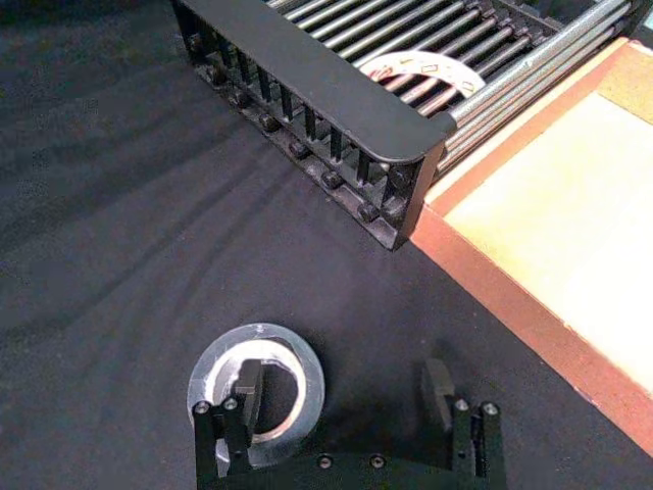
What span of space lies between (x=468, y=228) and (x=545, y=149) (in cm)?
8.6

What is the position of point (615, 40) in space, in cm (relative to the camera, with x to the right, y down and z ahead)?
(18.7, -13.7, 26.0)

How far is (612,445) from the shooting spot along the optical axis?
0.183 metres

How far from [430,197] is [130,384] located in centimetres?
17.6

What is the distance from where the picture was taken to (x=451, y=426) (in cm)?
15.0

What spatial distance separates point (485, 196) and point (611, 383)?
0.399 ft

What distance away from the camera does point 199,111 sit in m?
0.289

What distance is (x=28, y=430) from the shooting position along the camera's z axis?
18.8 cm

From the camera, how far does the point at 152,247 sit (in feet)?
0.772

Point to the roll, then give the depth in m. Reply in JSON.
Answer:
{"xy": [309, 359], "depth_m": 0.179}

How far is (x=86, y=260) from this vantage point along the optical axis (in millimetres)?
232

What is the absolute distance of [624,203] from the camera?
24.4 centimetres

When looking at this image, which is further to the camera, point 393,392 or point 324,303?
point 324,303

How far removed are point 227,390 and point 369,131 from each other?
0.428 ft

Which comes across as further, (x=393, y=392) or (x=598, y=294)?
(x=598, y=294)

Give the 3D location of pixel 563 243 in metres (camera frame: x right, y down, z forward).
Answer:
(0.136, -0.004, 0.232)

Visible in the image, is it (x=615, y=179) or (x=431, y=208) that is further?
(x=615, y=179)

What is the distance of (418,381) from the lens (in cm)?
19.7
